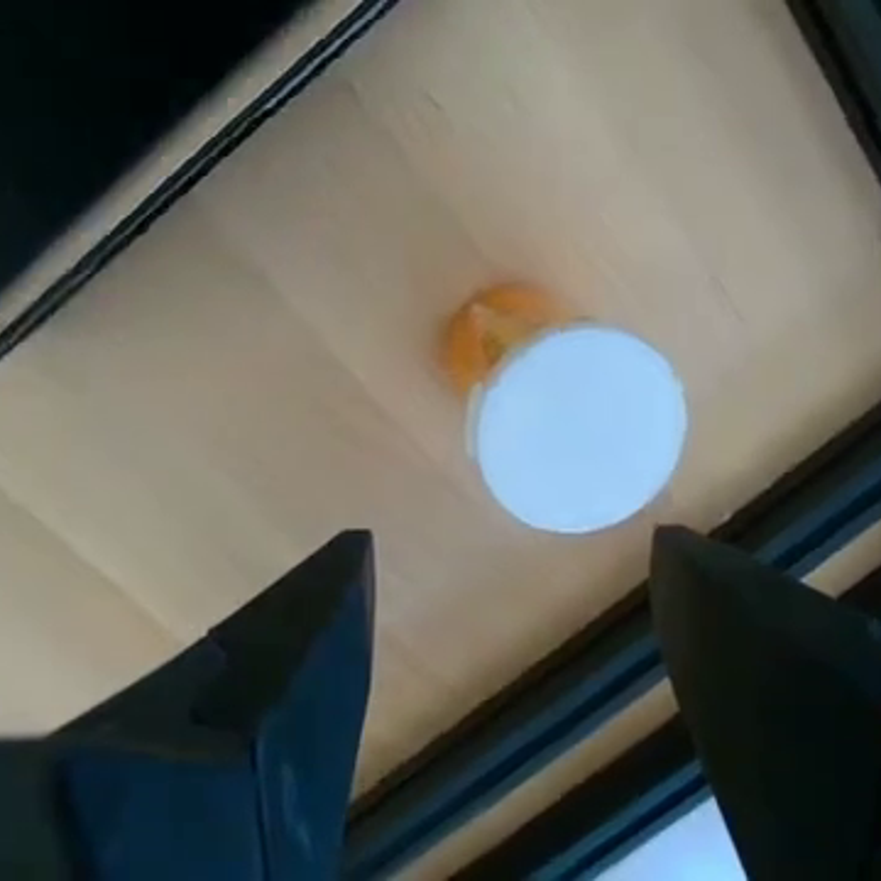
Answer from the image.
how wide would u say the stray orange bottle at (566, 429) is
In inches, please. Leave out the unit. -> 1.6
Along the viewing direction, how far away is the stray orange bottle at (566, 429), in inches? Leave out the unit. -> 6.2
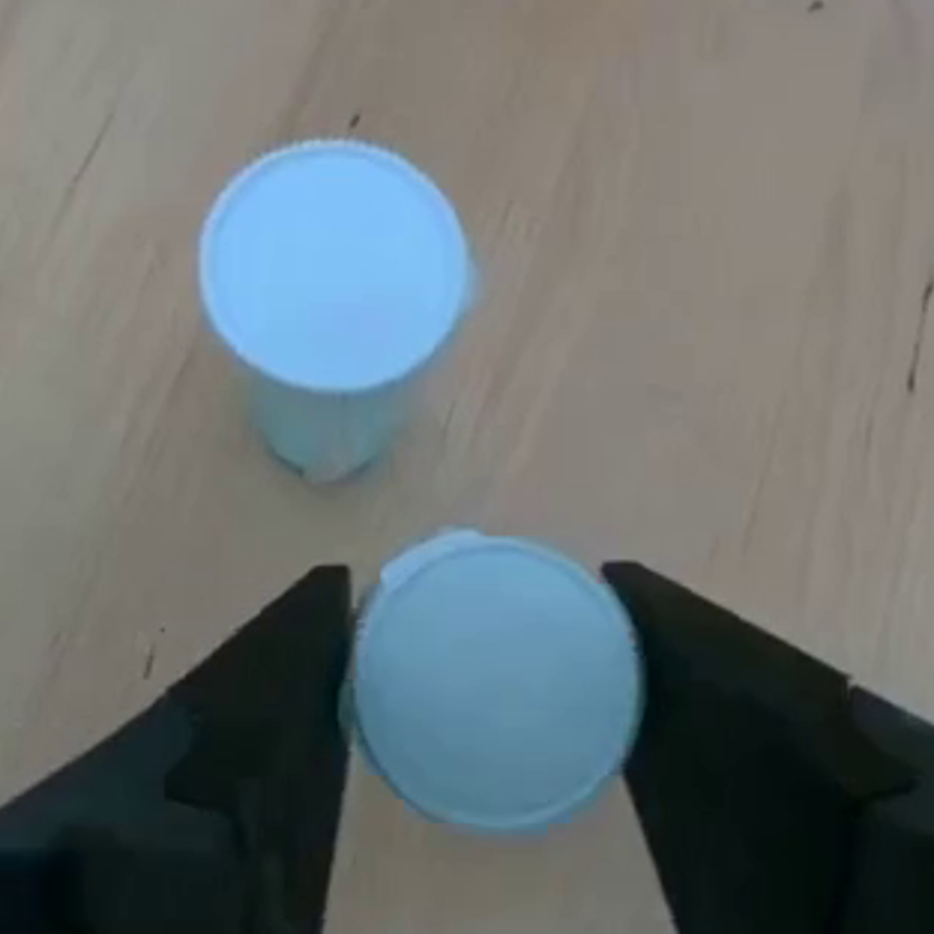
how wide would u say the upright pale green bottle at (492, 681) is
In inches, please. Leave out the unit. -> 1.0
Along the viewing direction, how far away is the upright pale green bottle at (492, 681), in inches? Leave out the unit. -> 3.4
